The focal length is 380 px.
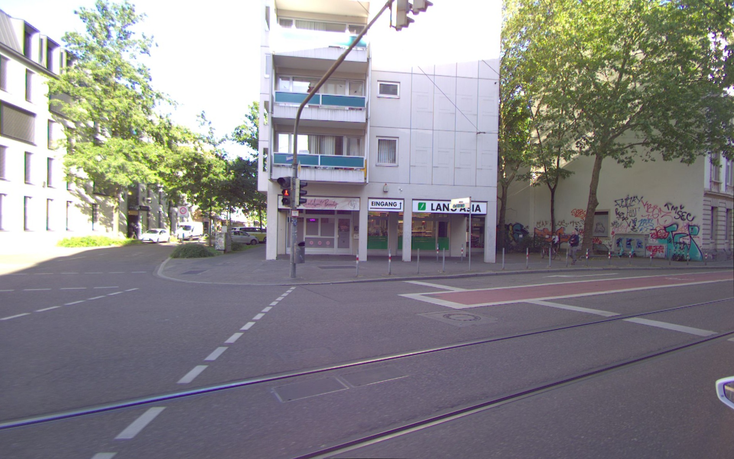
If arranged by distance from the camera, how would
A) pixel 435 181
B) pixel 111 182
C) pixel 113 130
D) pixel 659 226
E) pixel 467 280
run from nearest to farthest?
pixel 467 280, pixel 435 181, pixel 659 226, pixel 111 182, pixel 113 130

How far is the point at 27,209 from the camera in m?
29.6

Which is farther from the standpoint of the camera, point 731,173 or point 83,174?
point 83,174

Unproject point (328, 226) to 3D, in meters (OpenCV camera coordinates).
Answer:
(-2.57, -0.34, 23.49)

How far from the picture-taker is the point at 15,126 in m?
28.1

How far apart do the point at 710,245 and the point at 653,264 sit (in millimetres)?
9098

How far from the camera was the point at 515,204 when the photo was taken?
118ft

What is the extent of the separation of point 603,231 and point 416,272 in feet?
74.7

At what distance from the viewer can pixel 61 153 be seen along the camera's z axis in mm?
32777

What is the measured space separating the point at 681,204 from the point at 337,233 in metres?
23.0

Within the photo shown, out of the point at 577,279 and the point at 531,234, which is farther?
the point at 531,234

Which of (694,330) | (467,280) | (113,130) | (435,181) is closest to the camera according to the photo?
(694,330)

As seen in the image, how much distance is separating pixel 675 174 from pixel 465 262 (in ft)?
59.2

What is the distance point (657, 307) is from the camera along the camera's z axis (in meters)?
7.87

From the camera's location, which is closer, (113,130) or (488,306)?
(488,306)

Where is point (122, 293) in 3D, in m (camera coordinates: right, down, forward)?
(-5.74, 1.38, 8.73)

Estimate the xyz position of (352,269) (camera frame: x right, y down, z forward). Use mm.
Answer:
(-689, 1401, 14625)

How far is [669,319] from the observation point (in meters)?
6.72

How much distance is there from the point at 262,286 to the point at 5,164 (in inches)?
1151

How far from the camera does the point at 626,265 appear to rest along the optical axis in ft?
66.1

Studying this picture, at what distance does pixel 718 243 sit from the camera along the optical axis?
2619cm

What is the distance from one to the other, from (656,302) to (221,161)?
98.7ft

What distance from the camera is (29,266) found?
14.7m
